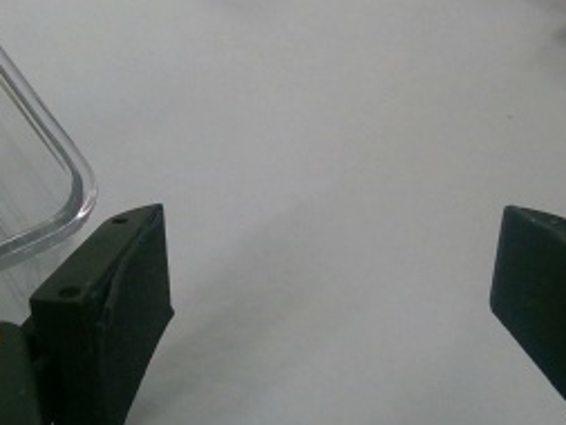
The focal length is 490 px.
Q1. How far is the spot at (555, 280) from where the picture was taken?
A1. 8.4 cm

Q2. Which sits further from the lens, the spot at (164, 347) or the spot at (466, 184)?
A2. the spot at (466, 184)

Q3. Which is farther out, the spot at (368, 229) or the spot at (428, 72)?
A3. the spot at (428, 72)

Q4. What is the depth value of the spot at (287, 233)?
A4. 17.2 cm

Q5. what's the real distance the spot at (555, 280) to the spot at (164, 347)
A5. 10.2 cm

